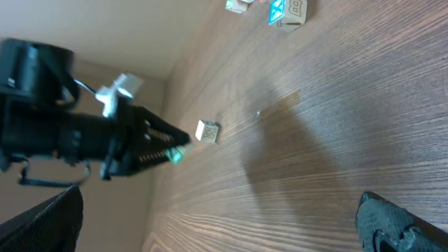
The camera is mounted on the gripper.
**Question:** The pale cube seen at (208, 127) left of gripper?
**Answer:** yes

**Question:** Which direction in the image should the blue-faced cube seen at (288, 11) move to be in line with the gripper? Say right or left.
**Answer:** left

**Question:** Moving the blue-faced cube seen at (288, 11) so it sits at the pale cube seen at (208, 127): farther from the camera, or closer to the camera?
**Answer:** farther

